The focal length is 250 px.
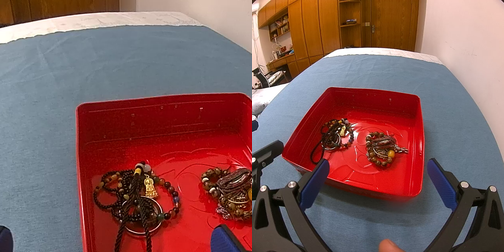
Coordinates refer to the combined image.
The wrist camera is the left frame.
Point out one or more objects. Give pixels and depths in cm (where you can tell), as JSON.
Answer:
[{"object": "dark cord necklace", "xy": [136, 216]}, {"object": "red tray", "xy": [192, 114], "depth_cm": 34.9}]

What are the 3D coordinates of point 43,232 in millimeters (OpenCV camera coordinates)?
(-88, 113, 234)

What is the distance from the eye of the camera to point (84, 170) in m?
0.268

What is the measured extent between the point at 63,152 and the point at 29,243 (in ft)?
0.461

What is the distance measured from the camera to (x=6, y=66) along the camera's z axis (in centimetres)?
58.7

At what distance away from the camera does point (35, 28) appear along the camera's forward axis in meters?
0.891

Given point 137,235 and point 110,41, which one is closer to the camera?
point 137,235

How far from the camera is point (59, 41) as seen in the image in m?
0.722

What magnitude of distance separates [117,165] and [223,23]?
34.38 inches

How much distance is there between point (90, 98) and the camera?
17.44 inches

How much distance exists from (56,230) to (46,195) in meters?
0.052

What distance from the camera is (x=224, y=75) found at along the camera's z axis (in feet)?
1.800

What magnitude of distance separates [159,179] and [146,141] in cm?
7.7

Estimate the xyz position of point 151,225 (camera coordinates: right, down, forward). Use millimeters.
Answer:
(27, 104, 243)

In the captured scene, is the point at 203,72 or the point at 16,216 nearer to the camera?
the point at 16,216

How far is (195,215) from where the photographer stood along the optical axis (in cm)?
25.8

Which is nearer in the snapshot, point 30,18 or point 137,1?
point 137,1

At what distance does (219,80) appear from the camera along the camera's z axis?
0.521m
